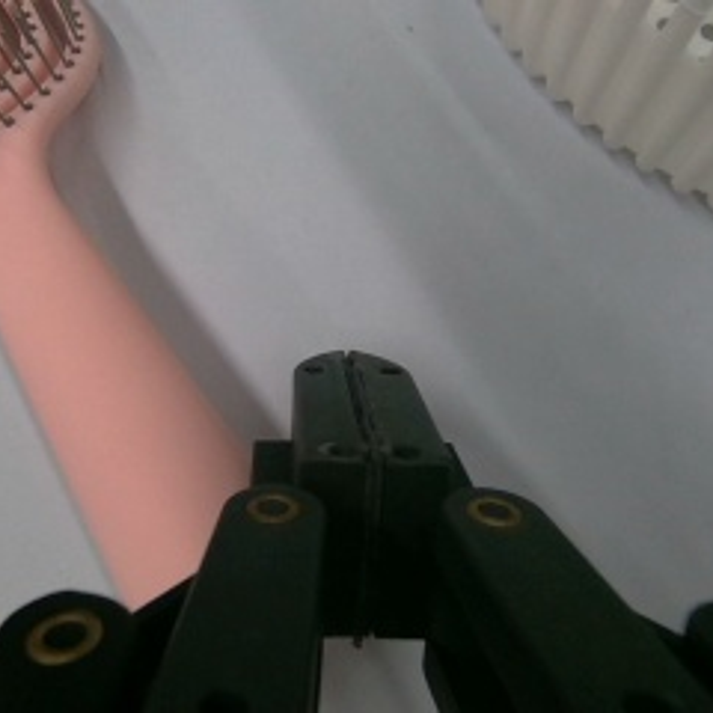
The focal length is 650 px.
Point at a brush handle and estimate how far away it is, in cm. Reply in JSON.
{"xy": [150, 453], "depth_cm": 8.8}
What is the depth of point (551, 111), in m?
0.133
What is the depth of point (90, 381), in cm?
10.1
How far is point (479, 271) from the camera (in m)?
0.125
